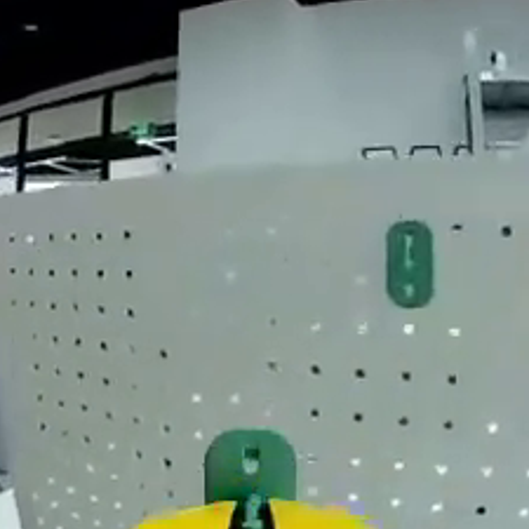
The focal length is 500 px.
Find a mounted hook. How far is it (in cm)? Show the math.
Pixel: (405, 259)
Endpoints: (410, 219), (410, 309)
Apparent span = 309 - 219 = 90 px
Actual span ≈ 4.6 cm
Distance = focal length · actual span / apparent span = 500 · 4.6 / 90 = 25.6 cm
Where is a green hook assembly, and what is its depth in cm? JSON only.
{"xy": [250, 469], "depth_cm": 12.5}
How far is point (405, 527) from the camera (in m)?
0.251
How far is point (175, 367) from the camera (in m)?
0.314
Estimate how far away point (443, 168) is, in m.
0.236
